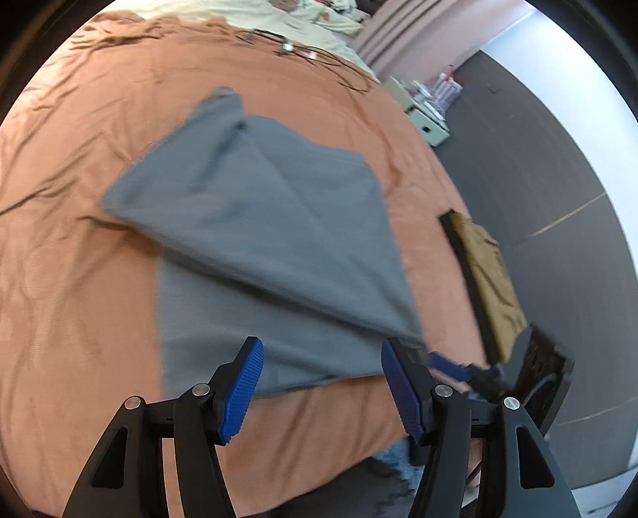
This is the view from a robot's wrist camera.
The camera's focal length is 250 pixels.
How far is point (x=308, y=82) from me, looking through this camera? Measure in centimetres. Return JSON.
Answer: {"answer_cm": 47.6}
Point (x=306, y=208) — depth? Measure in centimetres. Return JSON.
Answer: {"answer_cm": 26.1}
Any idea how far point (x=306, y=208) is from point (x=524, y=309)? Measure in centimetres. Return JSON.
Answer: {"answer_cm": 143.5}
